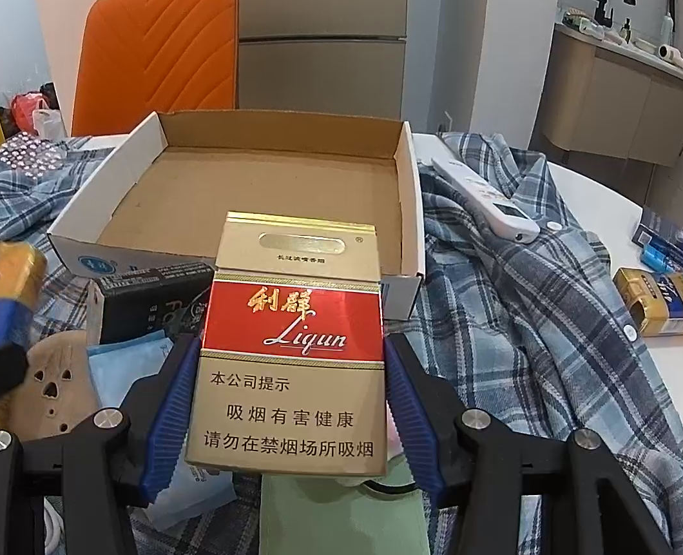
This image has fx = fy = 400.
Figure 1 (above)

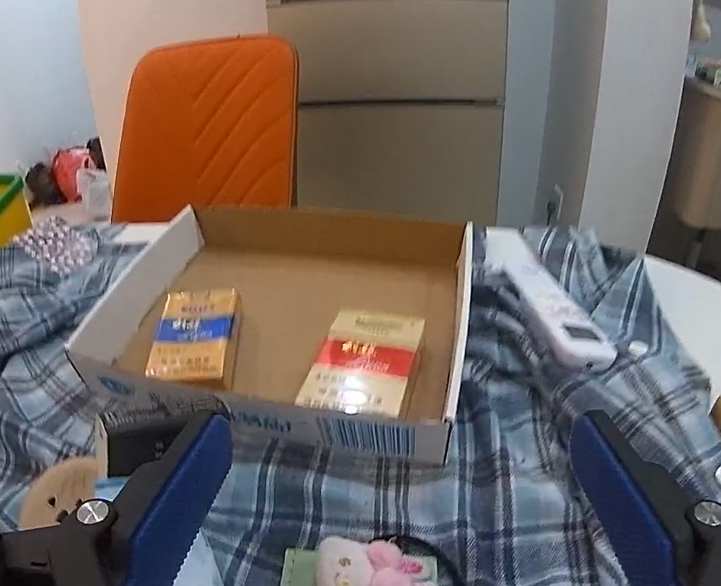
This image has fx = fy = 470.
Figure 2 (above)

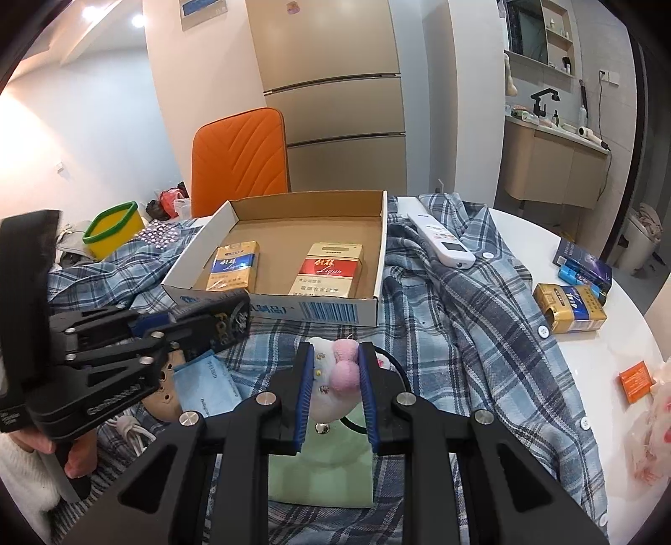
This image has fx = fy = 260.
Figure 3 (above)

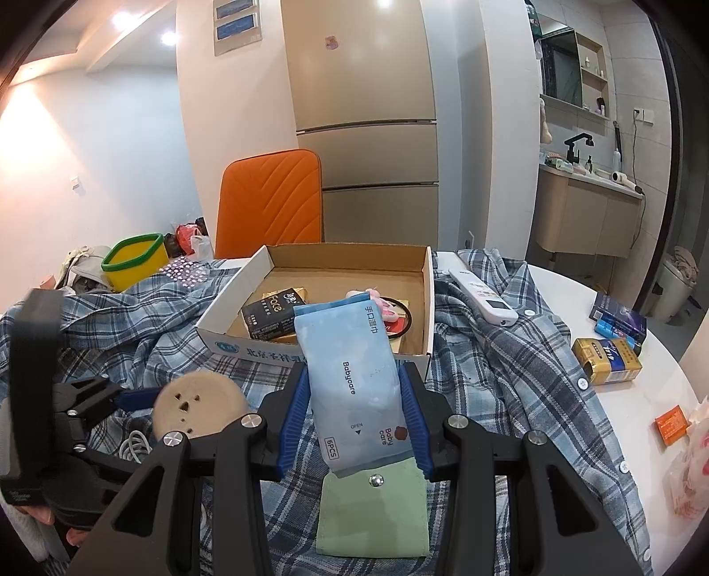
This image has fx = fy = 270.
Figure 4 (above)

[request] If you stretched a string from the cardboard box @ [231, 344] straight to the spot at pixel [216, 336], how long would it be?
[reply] 0.018 m
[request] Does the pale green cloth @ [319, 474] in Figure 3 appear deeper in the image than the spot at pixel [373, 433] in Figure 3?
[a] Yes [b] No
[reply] a
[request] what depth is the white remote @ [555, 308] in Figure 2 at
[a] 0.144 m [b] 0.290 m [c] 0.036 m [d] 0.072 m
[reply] b
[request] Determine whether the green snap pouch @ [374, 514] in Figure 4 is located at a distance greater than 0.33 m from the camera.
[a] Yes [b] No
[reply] b
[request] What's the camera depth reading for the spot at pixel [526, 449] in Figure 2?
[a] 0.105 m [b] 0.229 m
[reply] b
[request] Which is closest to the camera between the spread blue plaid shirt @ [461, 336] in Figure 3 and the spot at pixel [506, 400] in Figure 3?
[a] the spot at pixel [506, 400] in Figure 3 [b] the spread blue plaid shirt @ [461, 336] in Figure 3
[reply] a
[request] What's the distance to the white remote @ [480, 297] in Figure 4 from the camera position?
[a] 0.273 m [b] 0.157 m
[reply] a
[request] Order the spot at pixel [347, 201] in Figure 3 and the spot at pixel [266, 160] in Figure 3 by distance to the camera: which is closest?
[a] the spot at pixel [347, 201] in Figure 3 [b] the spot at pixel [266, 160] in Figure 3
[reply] a
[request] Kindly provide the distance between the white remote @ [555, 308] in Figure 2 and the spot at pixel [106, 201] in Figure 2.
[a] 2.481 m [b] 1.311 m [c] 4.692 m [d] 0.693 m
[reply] a
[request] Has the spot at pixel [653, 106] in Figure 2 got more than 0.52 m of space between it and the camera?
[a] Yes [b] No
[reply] a
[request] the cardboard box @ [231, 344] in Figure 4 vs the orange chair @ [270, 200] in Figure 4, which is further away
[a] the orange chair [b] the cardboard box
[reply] a
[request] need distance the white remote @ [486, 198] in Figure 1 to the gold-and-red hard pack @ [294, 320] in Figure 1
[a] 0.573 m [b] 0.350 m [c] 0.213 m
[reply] c
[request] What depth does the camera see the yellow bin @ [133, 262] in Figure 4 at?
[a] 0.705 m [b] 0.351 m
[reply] b
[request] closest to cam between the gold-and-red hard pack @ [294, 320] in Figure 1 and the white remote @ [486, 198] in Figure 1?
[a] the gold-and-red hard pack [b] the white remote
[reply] a
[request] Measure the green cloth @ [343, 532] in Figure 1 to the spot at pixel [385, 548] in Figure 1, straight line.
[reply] 0.020 m
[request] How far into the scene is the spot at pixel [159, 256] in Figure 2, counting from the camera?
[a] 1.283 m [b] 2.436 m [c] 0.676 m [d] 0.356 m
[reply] d
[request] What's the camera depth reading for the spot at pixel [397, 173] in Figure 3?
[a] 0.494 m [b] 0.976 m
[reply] b
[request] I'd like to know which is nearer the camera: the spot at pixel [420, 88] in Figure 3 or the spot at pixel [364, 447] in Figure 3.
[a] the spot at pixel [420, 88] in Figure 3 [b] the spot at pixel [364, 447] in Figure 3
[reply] b
